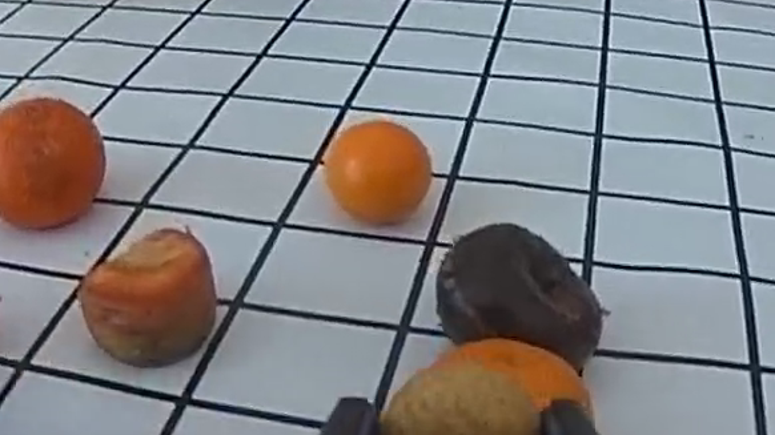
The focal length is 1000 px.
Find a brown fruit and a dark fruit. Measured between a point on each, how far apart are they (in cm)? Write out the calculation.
Brown fruit: at (148, 306), depth ≈ 23.3 cm
Dark fruit: at (502, 282), depth ≈ 23.0 cm
Offset in the image plane ≈ 8.6 cm
Depth offset = 23.3 − 23.0 = 0.3 cm
Total distance = √(offset in the image plane² + depth offset²) = √(8.6² + 0.3²) = 8.6 cm
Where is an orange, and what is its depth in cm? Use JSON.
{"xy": [36, 162], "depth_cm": 27.5}
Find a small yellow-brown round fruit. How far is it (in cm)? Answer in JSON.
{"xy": [458, 426], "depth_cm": 13.3}
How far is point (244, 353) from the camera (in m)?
0.249
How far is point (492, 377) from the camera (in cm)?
13.9
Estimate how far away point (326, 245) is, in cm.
29.1
